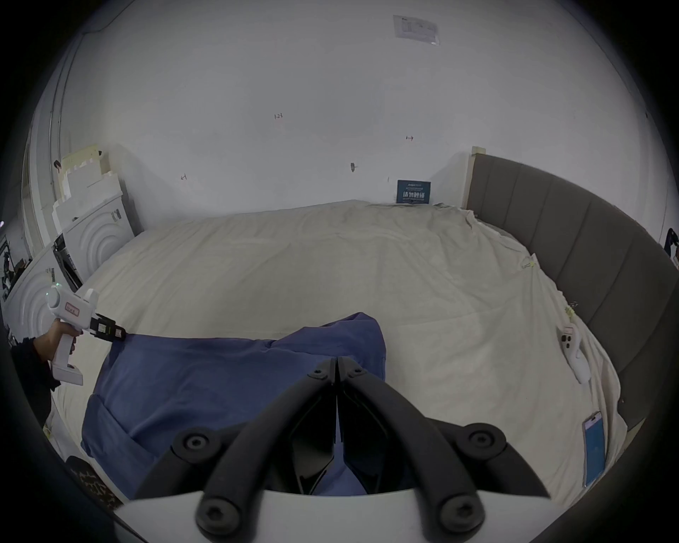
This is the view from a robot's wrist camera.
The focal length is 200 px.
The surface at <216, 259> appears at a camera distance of 54cm.
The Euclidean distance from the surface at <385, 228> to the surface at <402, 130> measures 55cm.
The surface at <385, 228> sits 64cm from the camera.
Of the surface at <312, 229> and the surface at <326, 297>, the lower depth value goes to the surface at <326, 297>.
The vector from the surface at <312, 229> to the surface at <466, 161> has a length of 87cm.
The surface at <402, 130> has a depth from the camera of 75cm.
